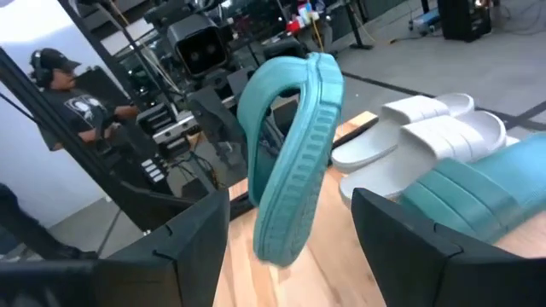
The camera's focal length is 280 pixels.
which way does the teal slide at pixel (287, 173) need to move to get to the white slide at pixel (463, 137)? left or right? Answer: Right
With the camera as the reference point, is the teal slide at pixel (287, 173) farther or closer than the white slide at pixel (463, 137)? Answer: Closer
